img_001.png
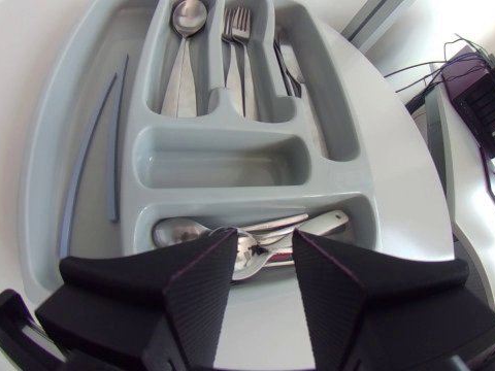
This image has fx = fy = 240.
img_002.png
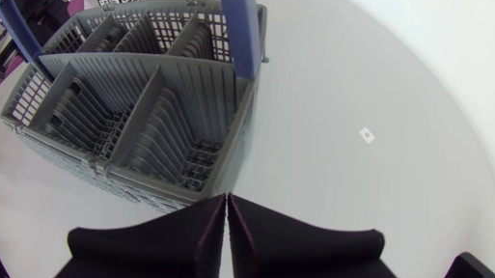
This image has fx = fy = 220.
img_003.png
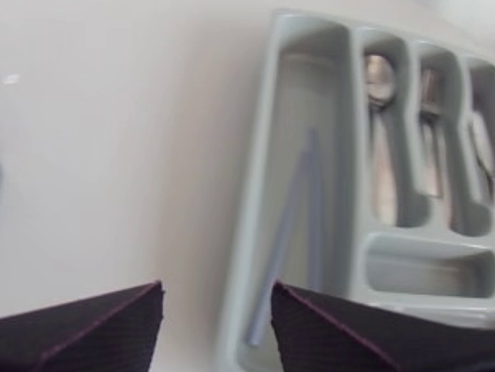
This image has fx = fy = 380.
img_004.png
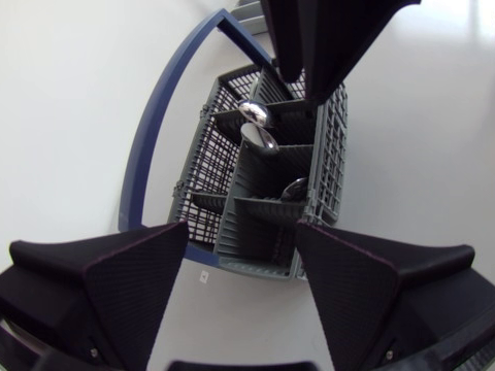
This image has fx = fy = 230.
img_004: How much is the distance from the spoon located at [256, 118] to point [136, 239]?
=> Around 18.0 centimeters
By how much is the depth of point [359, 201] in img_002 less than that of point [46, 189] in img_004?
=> 21.0 centimeters
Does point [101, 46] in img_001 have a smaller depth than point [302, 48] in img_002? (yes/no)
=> Yes
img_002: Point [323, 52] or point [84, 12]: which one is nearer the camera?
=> Point [84, 12]
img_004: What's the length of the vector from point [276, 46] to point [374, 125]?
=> Around 20.5 centimeters
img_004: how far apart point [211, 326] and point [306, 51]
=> Around 34.5 centimeters
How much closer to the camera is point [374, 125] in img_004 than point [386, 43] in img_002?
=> 6.4 centimeters
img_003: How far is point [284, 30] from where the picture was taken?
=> Around 36.8 centimeters
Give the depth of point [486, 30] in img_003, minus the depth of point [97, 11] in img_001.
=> 38.9 centimeters
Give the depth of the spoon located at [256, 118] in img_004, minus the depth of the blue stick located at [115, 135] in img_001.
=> 4.5 centimeters
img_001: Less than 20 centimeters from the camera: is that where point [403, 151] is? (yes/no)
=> No
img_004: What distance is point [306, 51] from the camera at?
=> Around 9.2 centimeters
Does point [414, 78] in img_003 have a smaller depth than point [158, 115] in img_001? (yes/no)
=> No
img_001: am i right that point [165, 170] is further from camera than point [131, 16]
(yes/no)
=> No
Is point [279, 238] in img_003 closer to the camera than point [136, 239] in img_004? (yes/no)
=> No
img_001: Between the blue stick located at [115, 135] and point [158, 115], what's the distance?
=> Around 5.9 centimeters
